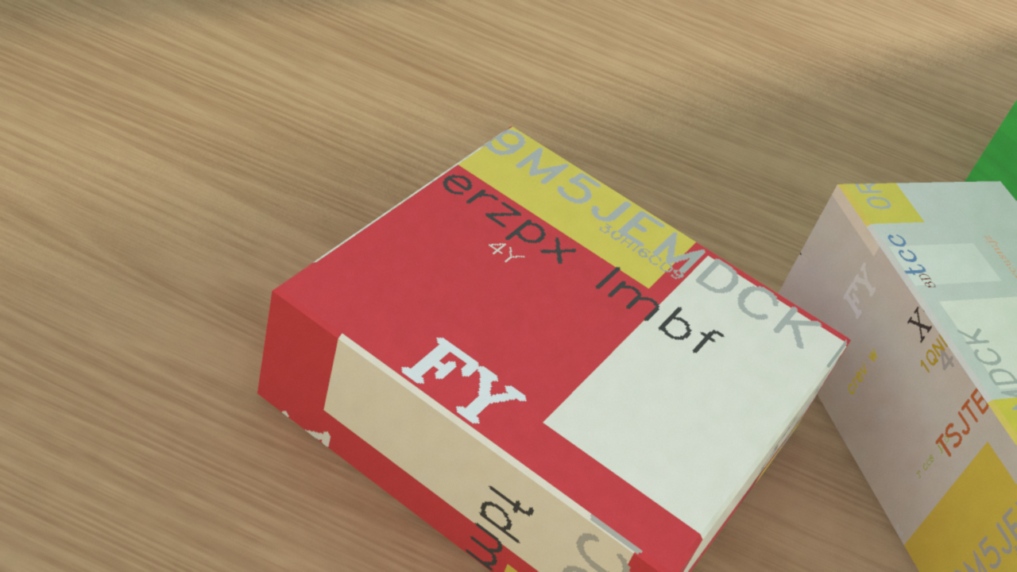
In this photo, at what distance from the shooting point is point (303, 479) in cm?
22.5

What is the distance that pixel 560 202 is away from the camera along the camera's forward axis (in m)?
0.251

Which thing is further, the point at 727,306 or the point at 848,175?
the point at 848,175

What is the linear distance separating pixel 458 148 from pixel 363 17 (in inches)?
2.22

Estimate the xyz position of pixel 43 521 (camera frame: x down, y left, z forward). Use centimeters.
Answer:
(3.9, 7.8, 20.7)

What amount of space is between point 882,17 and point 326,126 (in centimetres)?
20.5

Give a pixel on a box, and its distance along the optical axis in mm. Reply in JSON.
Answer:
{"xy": [544, 367], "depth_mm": 217}

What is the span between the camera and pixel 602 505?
0.651 feet

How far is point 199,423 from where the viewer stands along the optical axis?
0.228 meters

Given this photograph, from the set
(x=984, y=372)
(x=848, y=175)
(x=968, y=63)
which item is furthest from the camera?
(x=968, y=63)

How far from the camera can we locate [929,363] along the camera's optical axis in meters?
0.237

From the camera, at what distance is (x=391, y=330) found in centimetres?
21.5

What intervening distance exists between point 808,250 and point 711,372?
0.059 metres

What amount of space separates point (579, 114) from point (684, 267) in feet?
0.304

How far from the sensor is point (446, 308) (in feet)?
0.727

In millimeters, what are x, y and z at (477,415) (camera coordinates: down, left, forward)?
(22, 5, 206)

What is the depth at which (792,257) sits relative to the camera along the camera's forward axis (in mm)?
305

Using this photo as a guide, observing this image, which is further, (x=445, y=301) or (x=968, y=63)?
(x=968, y=63)
